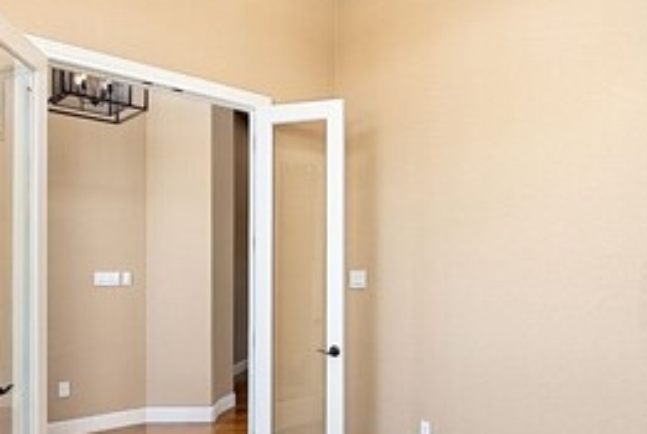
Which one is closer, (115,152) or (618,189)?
(618,189)

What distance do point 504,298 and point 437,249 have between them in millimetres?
543

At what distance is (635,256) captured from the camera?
2.30 meters

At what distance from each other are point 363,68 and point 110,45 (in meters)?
1.52

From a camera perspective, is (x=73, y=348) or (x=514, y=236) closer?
(x=514, y=236)

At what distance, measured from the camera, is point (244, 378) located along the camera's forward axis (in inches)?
252

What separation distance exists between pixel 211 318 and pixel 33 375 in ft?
8.08

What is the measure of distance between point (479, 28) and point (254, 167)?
1.57 metres

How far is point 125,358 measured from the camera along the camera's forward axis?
515cm

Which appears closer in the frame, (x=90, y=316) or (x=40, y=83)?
(x=40, y=83)

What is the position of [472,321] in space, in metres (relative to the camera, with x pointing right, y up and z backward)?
(0.86, -0.60, -3.02)

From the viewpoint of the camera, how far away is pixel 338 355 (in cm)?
332

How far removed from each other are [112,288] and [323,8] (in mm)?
2953

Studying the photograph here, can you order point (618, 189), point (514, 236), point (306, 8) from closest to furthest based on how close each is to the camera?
point (618, 189), point (514, 236), point (306, 8)

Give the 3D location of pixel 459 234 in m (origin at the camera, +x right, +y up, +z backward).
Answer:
(0.81, -0.12, -3.13)

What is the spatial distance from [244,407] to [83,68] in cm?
360

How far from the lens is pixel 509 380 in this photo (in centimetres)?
279

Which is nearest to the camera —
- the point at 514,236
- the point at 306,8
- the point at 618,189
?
the point at 618,189

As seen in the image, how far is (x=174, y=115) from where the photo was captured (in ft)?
17.5

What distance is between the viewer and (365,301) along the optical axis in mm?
3734

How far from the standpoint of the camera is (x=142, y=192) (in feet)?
17.6

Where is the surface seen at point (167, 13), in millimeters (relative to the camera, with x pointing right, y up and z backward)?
(-818, 1103, -3467)

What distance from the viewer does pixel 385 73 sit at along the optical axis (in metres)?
3.72
